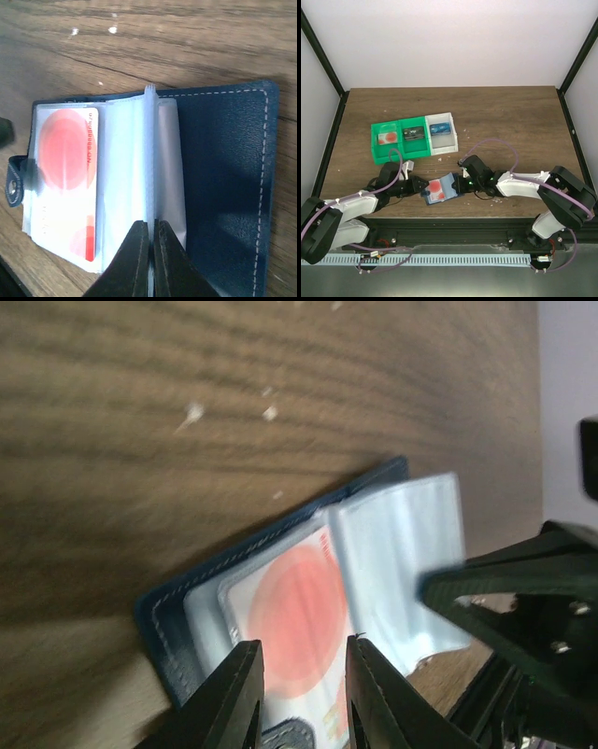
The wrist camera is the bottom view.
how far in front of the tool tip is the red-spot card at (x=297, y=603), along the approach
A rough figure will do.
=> About 0.04 m along the axis.
